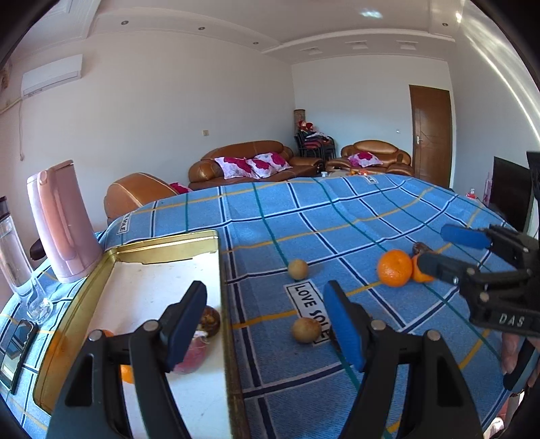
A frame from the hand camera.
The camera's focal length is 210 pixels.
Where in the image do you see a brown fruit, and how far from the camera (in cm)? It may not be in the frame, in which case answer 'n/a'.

209,316, 17.9 cm

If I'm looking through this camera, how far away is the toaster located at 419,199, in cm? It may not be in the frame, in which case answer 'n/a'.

n/a

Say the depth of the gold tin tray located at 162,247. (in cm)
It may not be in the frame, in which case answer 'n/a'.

Approx. 29.6 cm

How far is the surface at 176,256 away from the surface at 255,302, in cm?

Approx. 15.6 cm

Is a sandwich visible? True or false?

False

